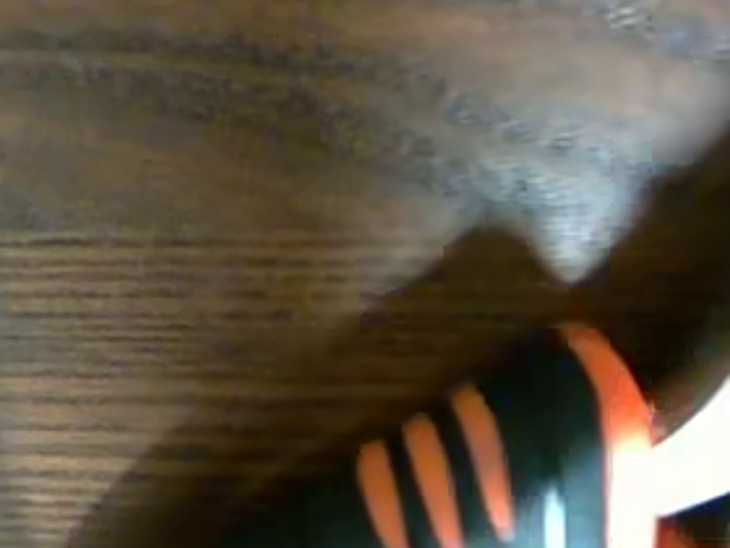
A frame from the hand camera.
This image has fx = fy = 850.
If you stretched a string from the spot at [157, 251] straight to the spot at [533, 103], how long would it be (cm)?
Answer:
3.5 centimeters
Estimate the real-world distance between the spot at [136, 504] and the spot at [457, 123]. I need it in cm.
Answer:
5.1 centimeters
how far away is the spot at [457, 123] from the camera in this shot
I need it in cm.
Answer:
7.5 centimeters
